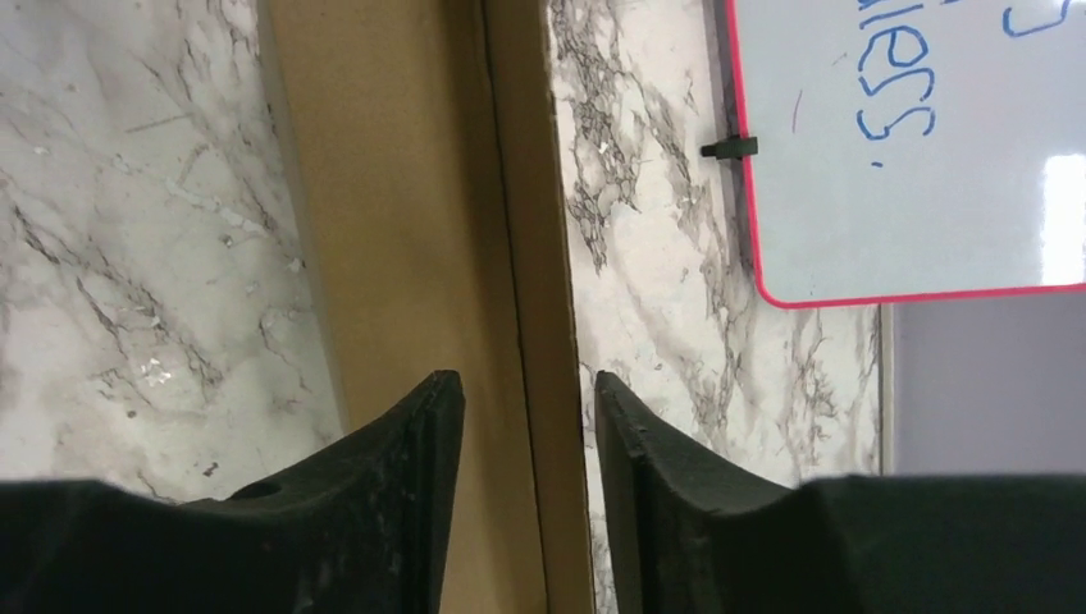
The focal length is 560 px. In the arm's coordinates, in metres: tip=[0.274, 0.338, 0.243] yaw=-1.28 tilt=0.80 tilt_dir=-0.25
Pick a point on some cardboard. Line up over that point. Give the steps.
Cardboard: at (409, 88)
Where the gripper would land: (471, 343)
Error right in the picture ≈ -0.017 m
Error up in the picture ≈ 0.079 m
Picture right, in the arm's axes = (cos(yaw), sin(yaw)) = (cos(-1.28), sin(-1.28)) = (0.287, -0.958)
Picture up, in the arm's axes = (-sin(yaw), cos(yaw)) = (0.958, 0.287)
Move = error right · picture right + error up · picture up = -0.017 · (0.287, -0.958) + 0.079 · (0.958, 0.287) = (0.071, 0.039) m
New position = tip + move = (0.274, 0.338) + (0.071, 0.039) = (0.345, 0.377) m
Distance to move = √(0.071² + 0.039²) = 0.081 m
Lined up already (within 0.02 m)? 0.081 ≥ 0.02, so no
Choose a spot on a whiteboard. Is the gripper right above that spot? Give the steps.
Whiteboard: at (915, 96)
Where the gripper would land: (471, 343)
Error right in the picture ≈ 0.344 m
Error up in the picture ≈ 0.110 m
Picture right, in the arm's axes = (cos(yaw), sin(yaw)) = (cos(-1.28), sin(-1.28)) = (0.287, -0.958)
Picture up, in the arm's axes = (-sin(yaw), cos(yaw)) = (0.958, 0.287)
Move = error right · picture right + error up · picture up = 0.344 · (0.287, -0.958) + 0.110 · (0.958, 0.287) = (0.204, -0.298) m
New position = tip + move = (0.274, 0.338) + (0.204, -0.298) = (0.478, 0.040) m
Distance to move = √(0.204² + (-0.298)²) = 0.361 m
Lined up (within 0.02 m)? 0.361 ≥ 0.02, so no
